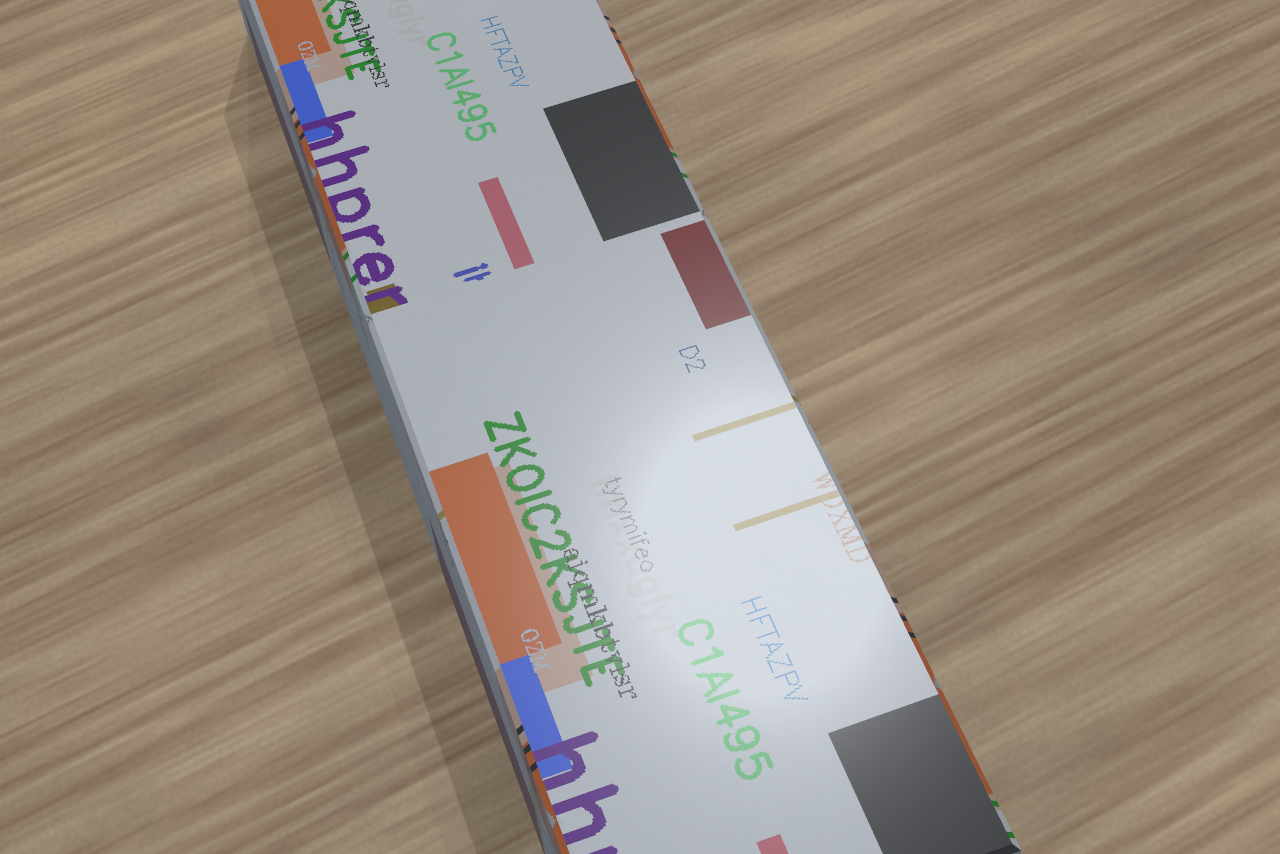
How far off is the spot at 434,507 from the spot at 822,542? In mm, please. 49 millimetres
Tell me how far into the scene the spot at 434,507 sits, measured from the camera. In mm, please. 279 millimetres
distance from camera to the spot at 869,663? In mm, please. 262 millimetres
